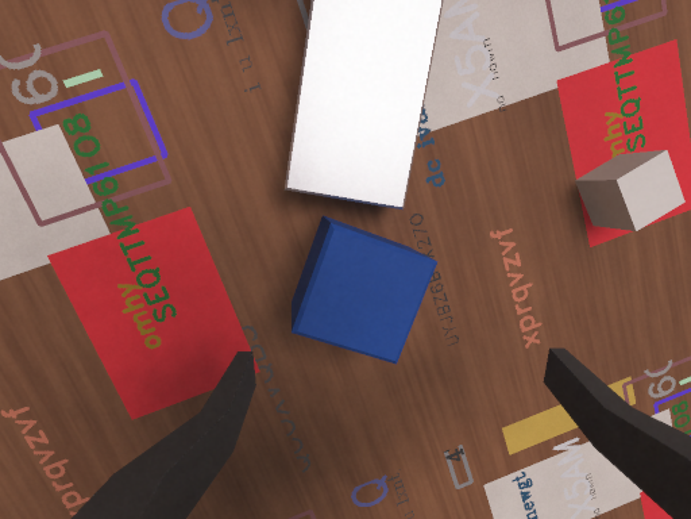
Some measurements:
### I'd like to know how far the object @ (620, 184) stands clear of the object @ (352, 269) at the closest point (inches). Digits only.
2.7

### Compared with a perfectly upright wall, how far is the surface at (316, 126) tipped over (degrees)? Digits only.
90

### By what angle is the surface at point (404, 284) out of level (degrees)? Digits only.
0

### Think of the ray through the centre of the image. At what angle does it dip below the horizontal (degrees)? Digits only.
77

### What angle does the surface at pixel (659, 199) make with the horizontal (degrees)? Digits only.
0

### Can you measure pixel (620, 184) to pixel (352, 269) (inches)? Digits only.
3.8

